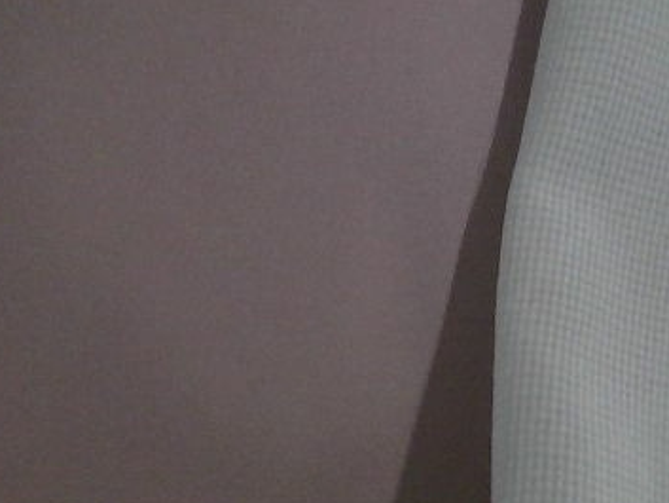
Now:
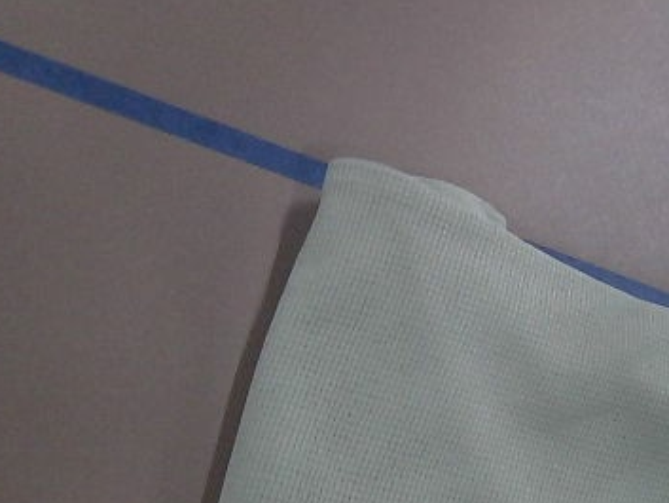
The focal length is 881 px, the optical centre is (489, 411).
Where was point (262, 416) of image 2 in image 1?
out of view
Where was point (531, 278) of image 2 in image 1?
out of view
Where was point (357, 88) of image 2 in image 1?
out of view
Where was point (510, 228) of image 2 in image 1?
out of view
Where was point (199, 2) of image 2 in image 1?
out of view
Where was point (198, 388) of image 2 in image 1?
out of view
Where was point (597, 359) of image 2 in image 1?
out of view
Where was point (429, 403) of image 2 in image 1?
out of view
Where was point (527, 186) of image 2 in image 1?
out of view
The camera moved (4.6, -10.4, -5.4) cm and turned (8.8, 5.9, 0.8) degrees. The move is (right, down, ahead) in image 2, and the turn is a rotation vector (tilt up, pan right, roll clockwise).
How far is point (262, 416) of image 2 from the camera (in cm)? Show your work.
Match in image 1: out of view, so can't triangulate
Estimated depth ≈ 27.1 cm
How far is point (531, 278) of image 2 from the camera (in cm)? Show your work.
Match in image 1: out of view, so can't triangulate
Estimated depth ≈ 31.0 cm
